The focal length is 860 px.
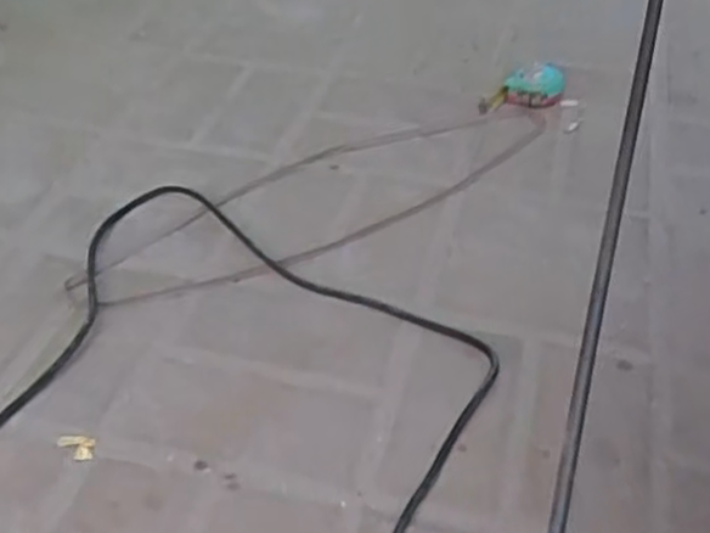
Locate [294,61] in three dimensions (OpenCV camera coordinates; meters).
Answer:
(-0.081, -0.277, 1.165)

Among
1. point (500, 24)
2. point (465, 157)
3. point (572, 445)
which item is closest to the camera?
point (572, 445)

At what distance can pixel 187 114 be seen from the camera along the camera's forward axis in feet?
3.448

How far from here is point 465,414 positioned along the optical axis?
0.673 metres

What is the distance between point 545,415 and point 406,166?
0.375m

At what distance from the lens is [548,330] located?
758mm

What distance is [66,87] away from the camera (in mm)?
1075

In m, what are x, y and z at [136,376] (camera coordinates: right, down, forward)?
(-0.181, 0.091, 0.716)

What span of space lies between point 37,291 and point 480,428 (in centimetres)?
43.2

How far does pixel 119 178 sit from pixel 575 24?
2.188 ft

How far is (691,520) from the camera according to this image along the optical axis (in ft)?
2.011

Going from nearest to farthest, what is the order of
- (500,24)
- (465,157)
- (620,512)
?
(620,512) < (465,157) < (500,24)

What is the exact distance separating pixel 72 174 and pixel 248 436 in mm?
412

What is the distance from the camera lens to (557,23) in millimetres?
1203

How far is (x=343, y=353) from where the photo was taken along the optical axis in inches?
29.33

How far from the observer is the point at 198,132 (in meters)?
1.025

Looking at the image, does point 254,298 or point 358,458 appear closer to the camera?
point 358,458

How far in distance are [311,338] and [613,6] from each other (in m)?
0.760

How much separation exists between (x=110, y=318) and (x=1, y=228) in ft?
0.634

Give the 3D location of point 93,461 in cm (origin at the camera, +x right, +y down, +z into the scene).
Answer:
(-20.0, 14.9, 66.0)

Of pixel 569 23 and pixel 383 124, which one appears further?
pixel 569 23

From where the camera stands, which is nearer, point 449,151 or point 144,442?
point 144,442

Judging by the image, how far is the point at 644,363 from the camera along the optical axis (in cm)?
73.2
